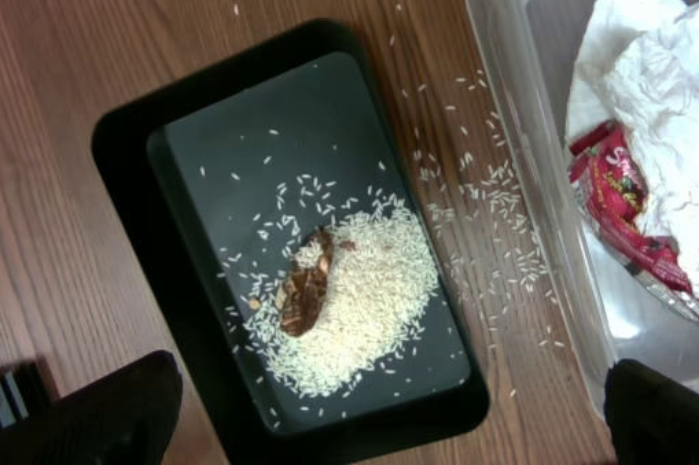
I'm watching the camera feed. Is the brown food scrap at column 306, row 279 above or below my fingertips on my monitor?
above
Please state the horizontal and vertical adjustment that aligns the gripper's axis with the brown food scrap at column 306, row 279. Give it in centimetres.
5.9 to the left, 9.3 down
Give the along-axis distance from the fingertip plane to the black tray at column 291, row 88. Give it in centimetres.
23.4
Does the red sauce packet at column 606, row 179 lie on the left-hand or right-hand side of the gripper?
right
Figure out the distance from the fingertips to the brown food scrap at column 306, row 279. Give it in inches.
8.2
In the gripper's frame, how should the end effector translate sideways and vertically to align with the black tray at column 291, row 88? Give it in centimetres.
6.9 to the left, 2.1 up
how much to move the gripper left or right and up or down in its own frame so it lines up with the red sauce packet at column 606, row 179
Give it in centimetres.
12.4 to the right, 2.1 down
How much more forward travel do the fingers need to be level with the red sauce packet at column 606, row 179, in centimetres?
17.6
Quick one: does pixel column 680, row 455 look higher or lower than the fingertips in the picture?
lower
